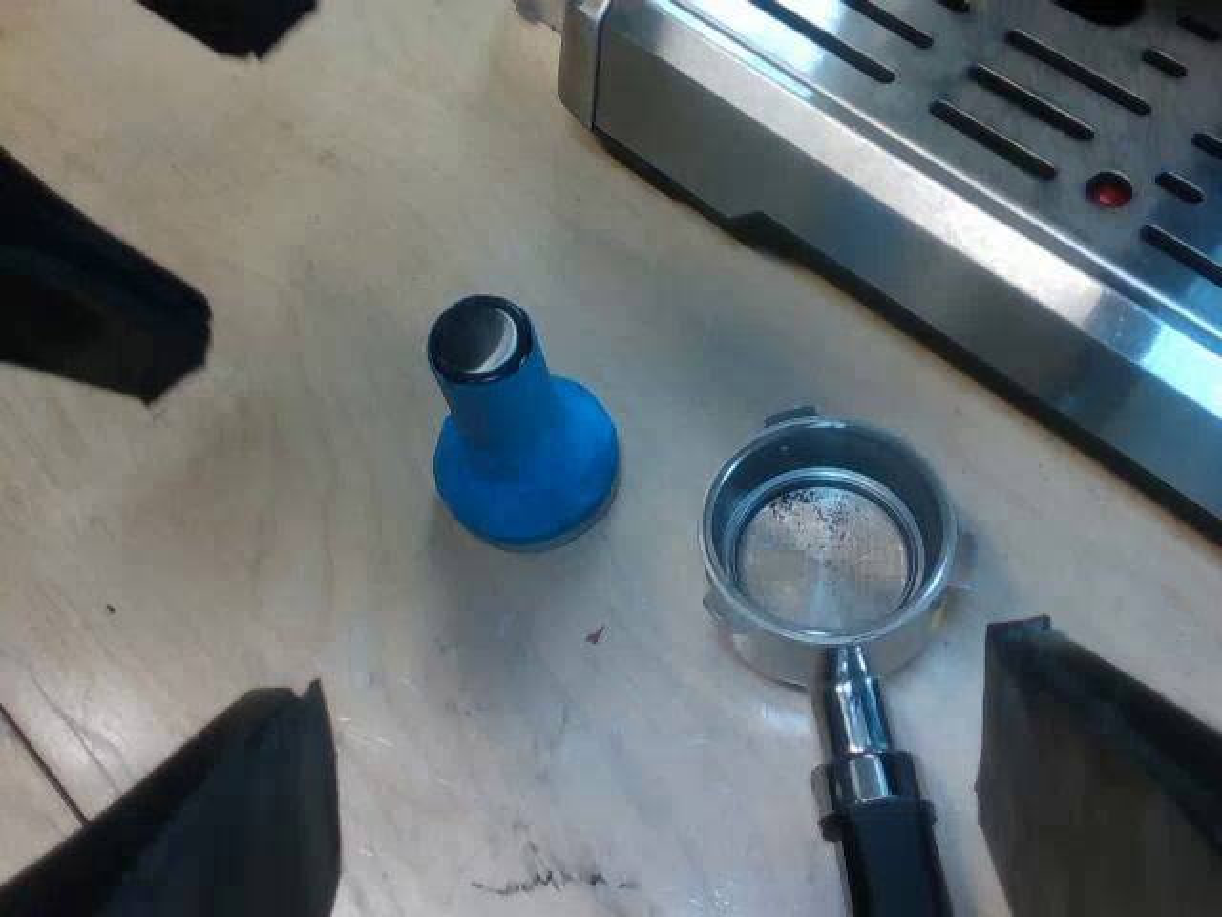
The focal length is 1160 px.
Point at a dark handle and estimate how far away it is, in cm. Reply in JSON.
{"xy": [892, 864], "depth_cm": 24.9}
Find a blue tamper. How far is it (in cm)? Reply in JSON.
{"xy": [527, 444], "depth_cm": 29.0}
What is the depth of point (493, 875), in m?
0.281
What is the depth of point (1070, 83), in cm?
29.6
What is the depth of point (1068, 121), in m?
0.291
